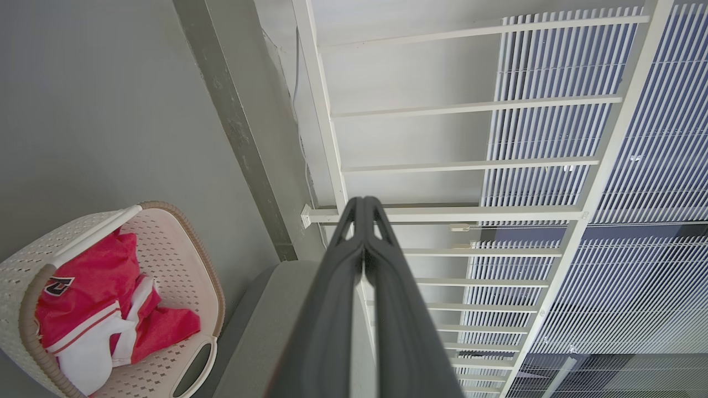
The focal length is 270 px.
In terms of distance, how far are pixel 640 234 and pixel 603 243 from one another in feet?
0.457

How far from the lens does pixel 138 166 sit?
486 millimetres

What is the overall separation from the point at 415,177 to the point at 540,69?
22.42 inches

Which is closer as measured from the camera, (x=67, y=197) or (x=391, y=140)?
(x=67, y=197)

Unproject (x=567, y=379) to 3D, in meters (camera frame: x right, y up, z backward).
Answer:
(1.394, -1.229, -1.653)

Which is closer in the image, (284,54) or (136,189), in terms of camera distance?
(136,189)

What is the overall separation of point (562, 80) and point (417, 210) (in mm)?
584

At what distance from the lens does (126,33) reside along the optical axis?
1.527ft

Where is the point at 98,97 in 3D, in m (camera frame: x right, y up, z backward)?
(-0.412, 0.152, -0.419)

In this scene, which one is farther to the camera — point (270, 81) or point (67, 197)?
point (270, 81)

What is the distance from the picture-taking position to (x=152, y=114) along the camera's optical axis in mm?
518

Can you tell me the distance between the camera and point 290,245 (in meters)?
0.961

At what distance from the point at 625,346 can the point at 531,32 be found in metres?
1.827

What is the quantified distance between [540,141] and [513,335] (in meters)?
1.096

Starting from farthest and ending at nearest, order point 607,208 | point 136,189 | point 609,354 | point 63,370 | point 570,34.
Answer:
point 609,354, point 607,208, point 570,34, point 136,189, point 63,370

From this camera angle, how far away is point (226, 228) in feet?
2.376

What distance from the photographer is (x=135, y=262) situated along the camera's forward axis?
0.394 metres

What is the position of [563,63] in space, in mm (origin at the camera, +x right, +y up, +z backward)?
(583, 352, -719)

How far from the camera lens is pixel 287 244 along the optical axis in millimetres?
958

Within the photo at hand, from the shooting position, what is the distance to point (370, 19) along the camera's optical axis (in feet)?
2.781

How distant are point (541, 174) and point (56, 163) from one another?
3.885 ft

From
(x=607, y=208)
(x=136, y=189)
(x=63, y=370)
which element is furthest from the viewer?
(x=607, y=208)

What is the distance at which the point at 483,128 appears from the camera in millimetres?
1010
